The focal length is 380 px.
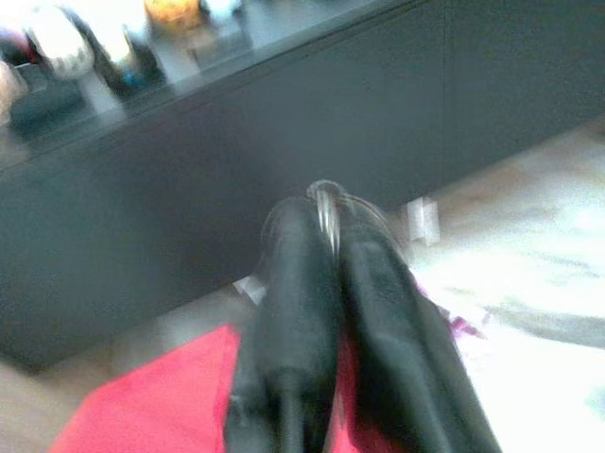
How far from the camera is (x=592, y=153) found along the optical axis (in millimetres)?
906

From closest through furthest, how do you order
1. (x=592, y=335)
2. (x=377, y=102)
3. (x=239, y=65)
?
(x=239, y=65) < (x=377, y=102) < (x=592, y=335)

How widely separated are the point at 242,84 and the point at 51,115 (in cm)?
22.6

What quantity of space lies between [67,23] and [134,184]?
0.35 metres

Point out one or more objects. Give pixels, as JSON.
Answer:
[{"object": "keys", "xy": [326, 203]}]

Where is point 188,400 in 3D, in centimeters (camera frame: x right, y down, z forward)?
(-8.1, 13.0, 26.8)

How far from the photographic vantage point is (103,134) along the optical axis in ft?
1.40

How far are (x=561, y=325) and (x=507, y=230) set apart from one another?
23.4cm

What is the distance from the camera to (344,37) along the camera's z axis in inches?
17.33

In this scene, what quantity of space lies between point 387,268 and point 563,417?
27.96 inches

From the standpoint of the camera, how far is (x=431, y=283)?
2.664ft

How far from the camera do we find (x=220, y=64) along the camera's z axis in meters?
0.42

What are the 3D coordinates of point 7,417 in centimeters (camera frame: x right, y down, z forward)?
(-43.4, 29.2, 55.3)

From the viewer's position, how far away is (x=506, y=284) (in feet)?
2.49

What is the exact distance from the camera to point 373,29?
445 millimetres

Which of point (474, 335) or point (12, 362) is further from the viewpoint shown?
point (474, 335)

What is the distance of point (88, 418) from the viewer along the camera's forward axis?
0.917 ft

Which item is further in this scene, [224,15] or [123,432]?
[224,15]
